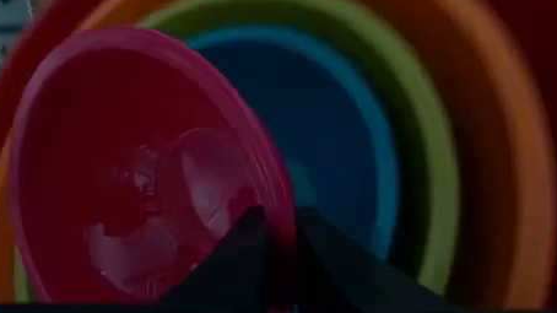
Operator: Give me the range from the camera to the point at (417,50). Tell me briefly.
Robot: Somewhere near 154 mm.
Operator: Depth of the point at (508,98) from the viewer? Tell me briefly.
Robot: The point at (508,98) sits about 124 mm away.
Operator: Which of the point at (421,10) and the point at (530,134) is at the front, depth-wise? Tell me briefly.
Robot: The point at (530,134).
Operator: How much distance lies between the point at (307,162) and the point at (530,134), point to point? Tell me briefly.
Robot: Best guess: 92 mm.
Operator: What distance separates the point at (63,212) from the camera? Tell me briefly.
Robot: About 137 mm.
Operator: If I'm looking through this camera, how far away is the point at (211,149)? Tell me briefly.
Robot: 132 mm.
